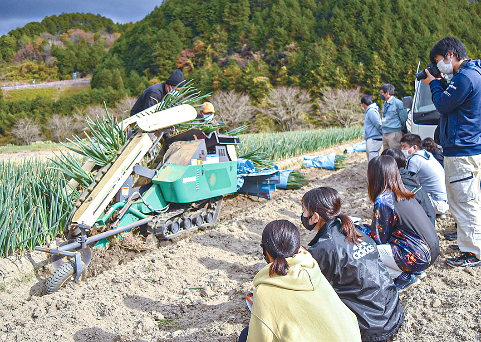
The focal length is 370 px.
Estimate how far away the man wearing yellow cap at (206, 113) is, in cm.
598.0
